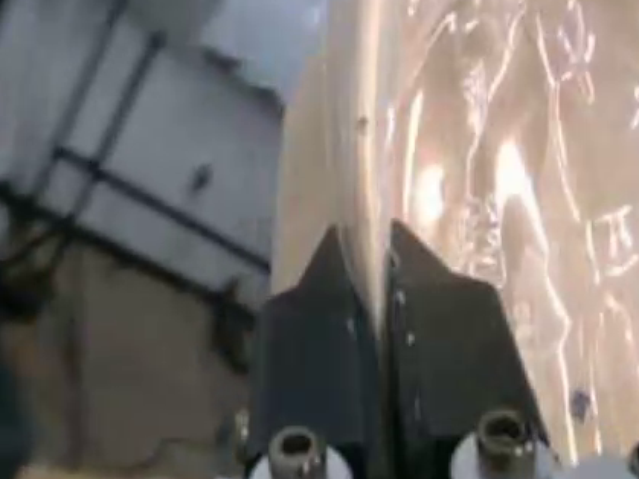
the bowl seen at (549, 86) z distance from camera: 198 mm.
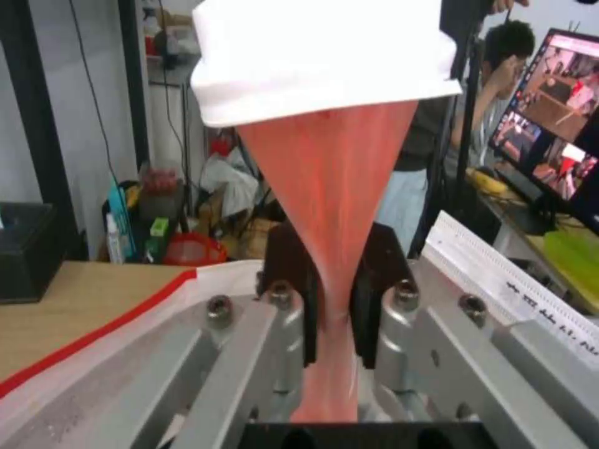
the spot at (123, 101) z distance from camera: 1052 mm.
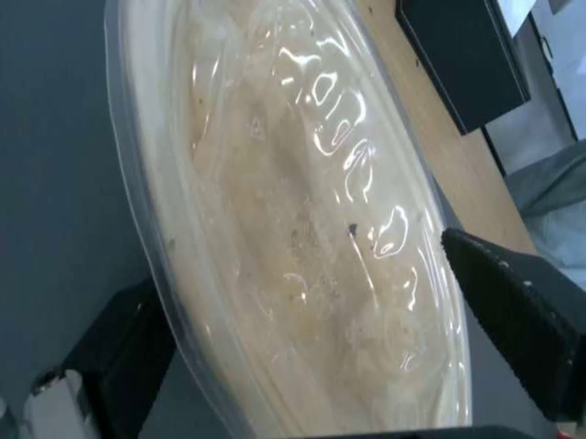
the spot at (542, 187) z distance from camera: 992 mm.
